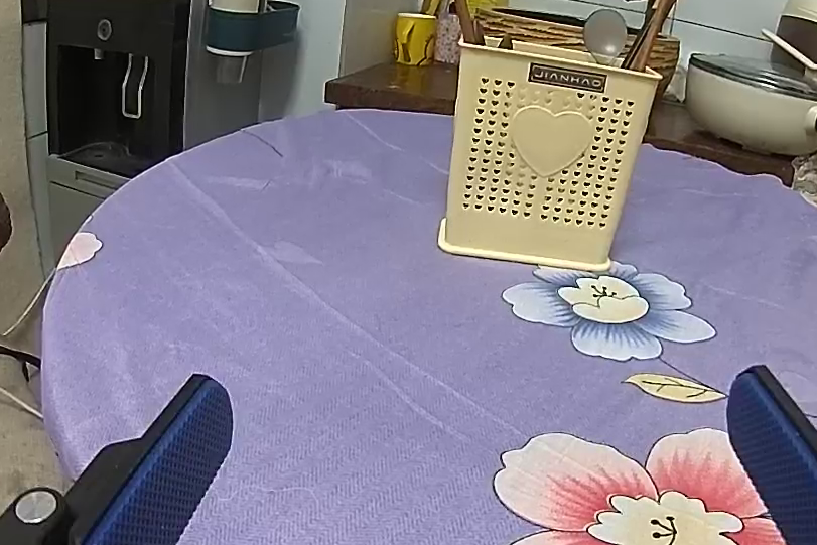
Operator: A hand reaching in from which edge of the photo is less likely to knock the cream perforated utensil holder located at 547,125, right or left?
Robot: left
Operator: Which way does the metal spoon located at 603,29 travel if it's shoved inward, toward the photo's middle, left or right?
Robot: left
